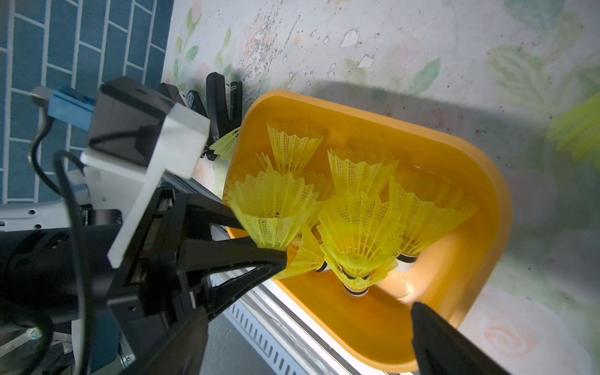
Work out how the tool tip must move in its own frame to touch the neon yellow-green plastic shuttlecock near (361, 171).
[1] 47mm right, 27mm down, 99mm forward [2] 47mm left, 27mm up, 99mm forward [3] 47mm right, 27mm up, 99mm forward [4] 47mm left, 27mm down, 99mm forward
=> 3
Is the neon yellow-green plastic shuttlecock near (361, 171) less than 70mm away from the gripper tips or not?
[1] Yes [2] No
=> 2
